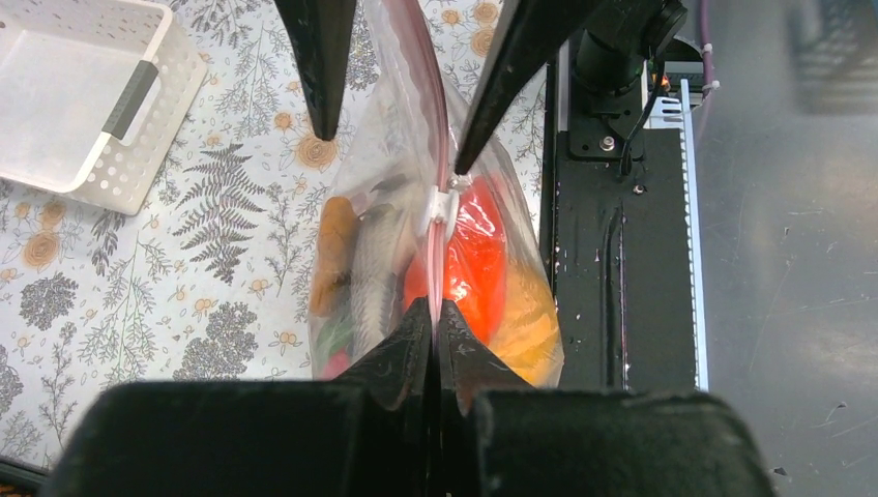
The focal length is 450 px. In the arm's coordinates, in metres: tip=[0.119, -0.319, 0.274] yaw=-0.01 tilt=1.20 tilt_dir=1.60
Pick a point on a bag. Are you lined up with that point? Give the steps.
Bag: pixel (394, 258)
Where the gripper would land if lowered straight down: (467, 366)
Offset right in the image: about -0.018 m
Offset up in the image: about 0.026 m
Image right, in the arm's axes = (cos(yaw), sin(yaw)) = (cos(-0.01), sin(-0.01)) = (1.000, -0.010)
Image up, in the arm's axes = (-sin(yaw), cos(yaw)) = (0.010, 1.000)
Move = offset right * image right + offset up * image up = -0.018 * (1.000, -0.010) + 0.026 * (0.010, 1.000) = (-0.018, 0.026) m
Target = tip + move = (0.119, -0.319) + (-0.018, 0.026) = (0.101, -0.293) m
Length of the move = sqrt((-0.018)^2 + 0.026^2) = 0.032 m
Lined up (within 0.02 m)? 0.032 >= 0.02, so no
